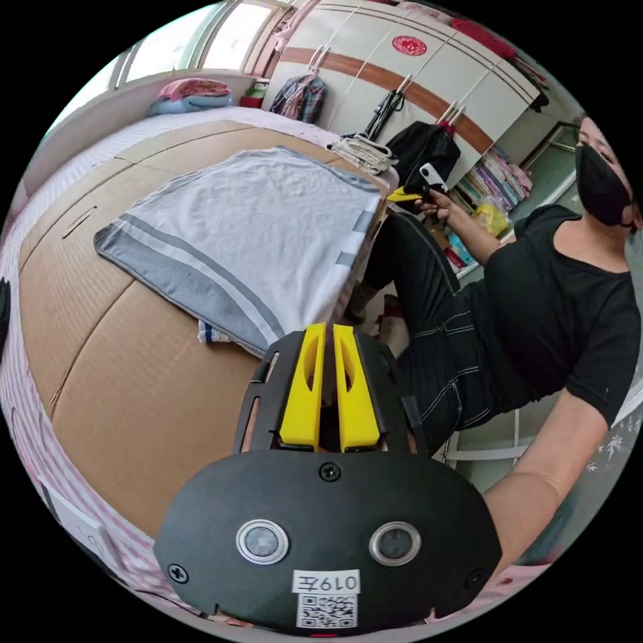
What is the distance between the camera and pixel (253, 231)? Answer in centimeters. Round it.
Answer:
28
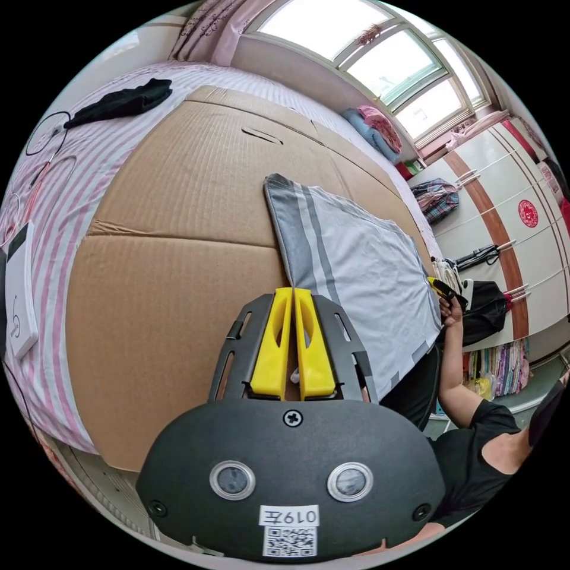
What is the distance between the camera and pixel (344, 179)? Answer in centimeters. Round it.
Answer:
43
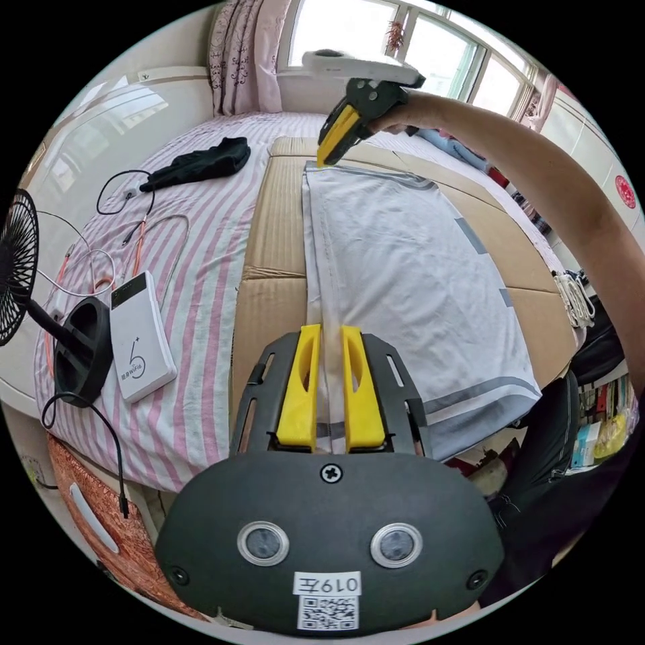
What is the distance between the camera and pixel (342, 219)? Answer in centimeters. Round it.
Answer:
30
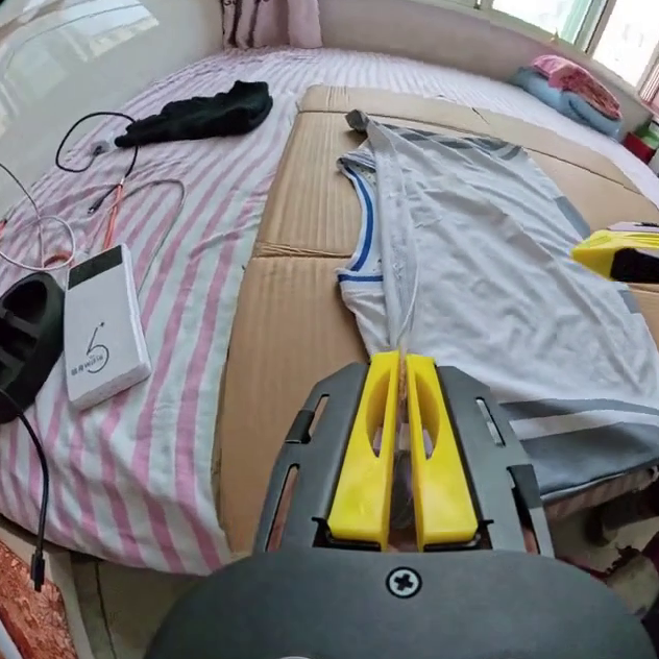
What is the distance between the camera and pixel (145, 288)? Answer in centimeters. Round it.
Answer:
30
